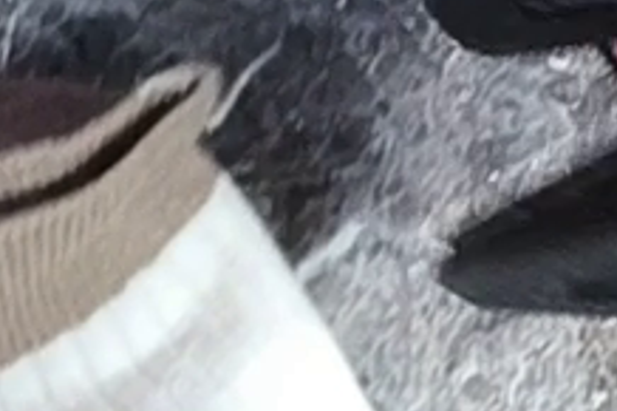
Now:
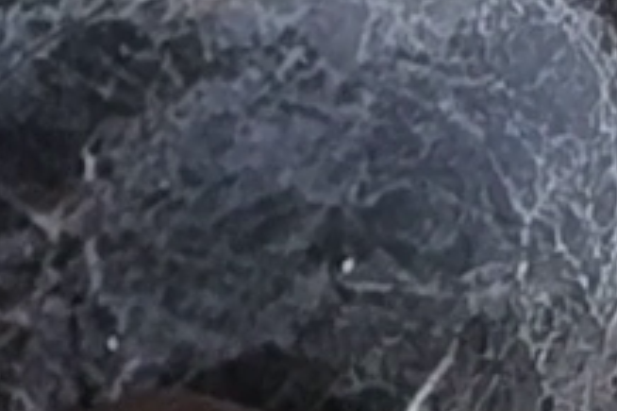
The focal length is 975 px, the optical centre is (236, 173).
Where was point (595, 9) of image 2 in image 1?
out of view
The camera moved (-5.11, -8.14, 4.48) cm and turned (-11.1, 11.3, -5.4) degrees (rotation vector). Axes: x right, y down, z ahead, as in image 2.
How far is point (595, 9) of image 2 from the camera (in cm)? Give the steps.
Match in image 1: out of view, so can't triangulate
Depth ≈ 14.5 cm
